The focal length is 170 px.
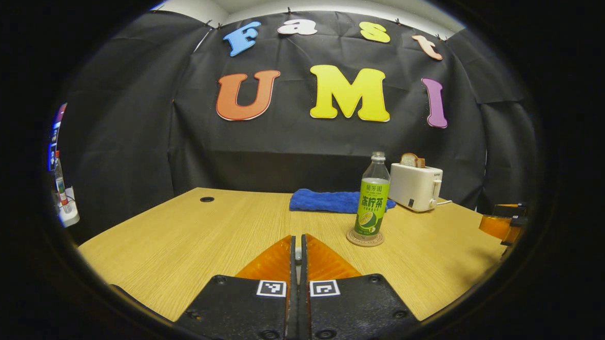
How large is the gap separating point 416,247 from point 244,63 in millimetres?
1067

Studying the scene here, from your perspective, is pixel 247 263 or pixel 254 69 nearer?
pixel 247 263

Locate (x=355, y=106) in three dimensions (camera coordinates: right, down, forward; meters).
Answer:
(0.220, -0.297, 0.610)

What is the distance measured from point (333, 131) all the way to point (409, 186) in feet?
1.217

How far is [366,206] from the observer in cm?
29.2

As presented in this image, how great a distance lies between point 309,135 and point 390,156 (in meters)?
0.350

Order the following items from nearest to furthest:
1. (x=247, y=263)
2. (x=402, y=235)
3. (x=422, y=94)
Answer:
(x=247, y=263)
(x=402, y=235)
(x=422, y=94)

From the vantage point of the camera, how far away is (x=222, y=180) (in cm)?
66.7

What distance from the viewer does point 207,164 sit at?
0.659m

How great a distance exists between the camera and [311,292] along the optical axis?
0.061 metres

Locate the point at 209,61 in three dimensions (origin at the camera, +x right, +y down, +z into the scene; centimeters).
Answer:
(-54.0, -72.8, 63.6)

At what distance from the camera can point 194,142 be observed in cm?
64.9

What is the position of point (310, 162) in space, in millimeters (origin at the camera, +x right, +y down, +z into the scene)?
(32, -34, 636)

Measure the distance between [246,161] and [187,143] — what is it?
352 mm

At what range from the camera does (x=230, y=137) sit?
645 millimetres

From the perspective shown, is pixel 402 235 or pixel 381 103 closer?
pixel 402 235

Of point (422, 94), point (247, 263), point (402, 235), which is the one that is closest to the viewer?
point (247, 263)

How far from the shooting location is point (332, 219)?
415 millimetres

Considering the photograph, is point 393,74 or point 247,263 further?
point 393,74

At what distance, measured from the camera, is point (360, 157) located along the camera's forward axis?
0.623m

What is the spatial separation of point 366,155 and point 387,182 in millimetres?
367

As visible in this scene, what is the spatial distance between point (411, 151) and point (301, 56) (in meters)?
0.719

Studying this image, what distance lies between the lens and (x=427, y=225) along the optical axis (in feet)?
1.054
